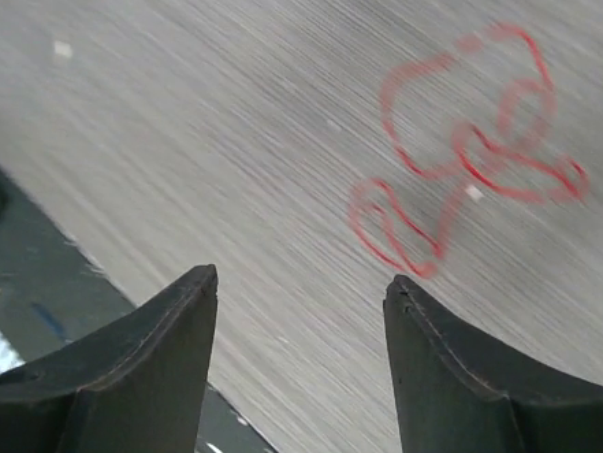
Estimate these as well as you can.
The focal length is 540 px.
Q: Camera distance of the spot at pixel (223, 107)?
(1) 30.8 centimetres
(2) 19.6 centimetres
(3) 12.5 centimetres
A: (1)
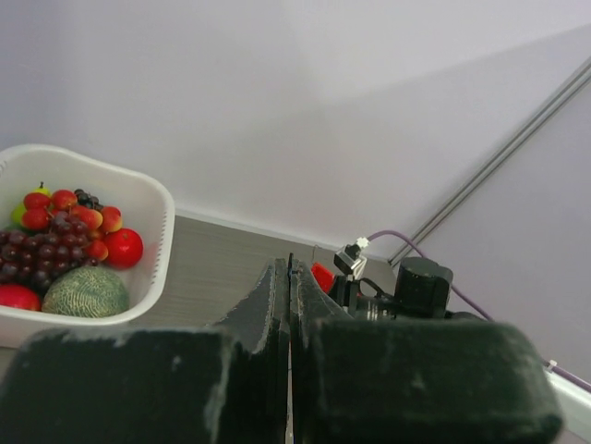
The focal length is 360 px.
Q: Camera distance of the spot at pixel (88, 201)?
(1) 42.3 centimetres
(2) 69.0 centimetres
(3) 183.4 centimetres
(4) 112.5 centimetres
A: (2)
